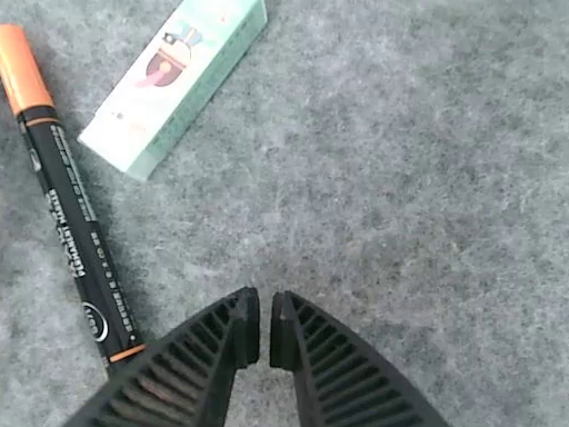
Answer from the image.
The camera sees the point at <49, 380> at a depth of 0.140m.
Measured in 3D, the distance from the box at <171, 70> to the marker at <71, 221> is 0.049m.
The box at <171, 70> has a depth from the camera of 0.137m.
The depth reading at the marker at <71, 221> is 0.139m.
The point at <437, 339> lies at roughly 0.139m from the camera.
